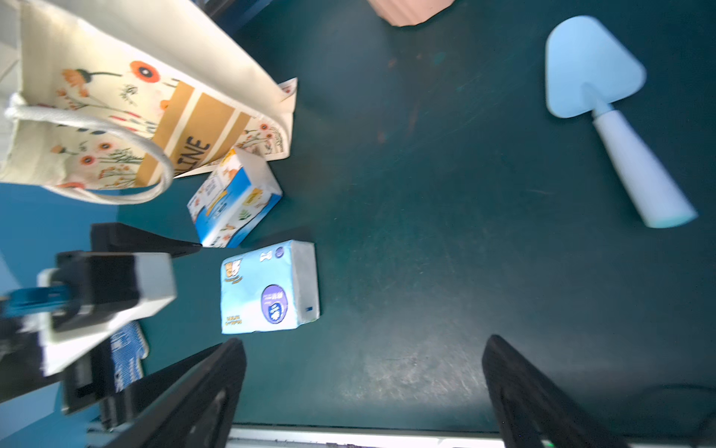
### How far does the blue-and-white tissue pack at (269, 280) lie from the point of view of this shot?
32.7 centimetres

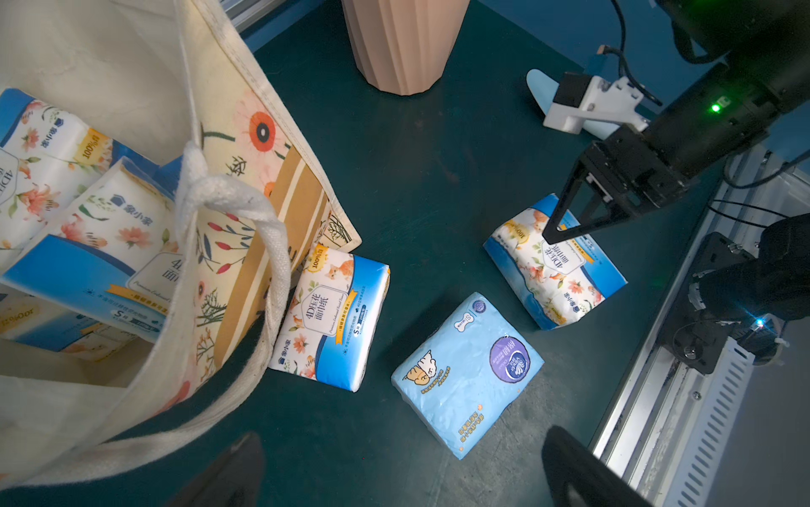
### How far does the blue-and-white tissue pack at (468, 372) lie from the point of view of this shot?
29.0 centimetres

